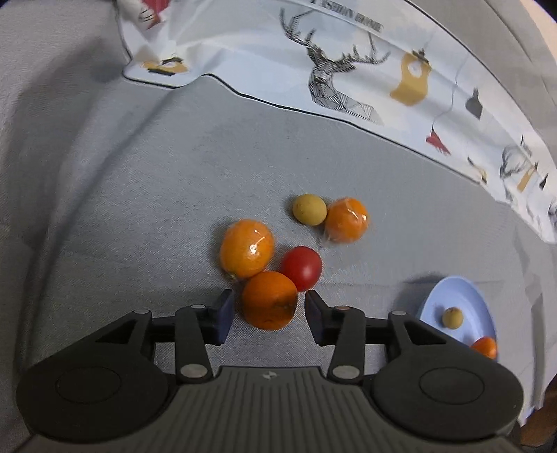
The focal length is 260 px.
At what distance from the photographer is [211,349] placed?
0.507 ft

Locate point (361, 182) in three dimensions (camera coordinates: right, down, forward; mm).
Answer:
(99, -56, 273)

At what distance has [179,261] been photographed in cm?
17.2

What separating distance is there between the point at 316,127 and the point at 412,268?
7.64 inches

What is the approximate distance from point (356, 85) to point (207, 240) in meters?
0.34

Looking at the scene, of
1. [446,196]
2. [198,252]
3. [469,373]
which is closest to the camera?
[469,373]

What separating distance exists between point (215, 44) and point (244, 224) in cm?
29.1

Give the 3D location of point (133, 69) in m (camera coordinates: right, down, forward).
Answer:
(-0.158, -0.185, 0.219)

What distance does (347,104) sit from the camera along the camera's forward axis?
34.0 centimetres

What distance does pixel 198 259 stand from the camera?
0.18 m

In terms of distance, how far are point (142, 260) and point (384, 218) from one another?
0.777 ft

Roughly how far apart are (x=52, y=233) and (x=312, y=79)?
1.224 ft

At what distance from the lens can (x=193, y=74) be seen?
24.4 centimetres

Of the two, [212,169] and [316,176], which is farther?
[316,176]

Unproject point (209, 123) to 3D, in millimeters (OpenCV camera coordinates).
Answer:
(-61, -105, 227)

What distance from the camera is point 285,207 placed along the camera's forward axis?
223 mm

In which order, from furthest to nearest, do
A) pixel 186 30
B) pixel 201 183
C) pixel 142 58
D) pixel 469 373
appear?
pixel 186 30, pixel 142 58, pixel 201 183, pixel 469 373

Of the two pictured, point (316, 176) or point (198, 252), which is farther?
point (316, 176)

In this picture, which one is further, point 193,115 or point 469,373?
point 193,115

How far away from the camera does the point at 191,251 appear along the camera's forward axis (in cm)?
17.8

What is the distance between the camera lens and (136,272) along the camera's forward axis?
15.6 cm

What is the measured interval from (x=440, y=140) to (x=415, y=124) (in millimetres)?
79

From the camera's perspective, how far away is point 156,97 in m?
0.22
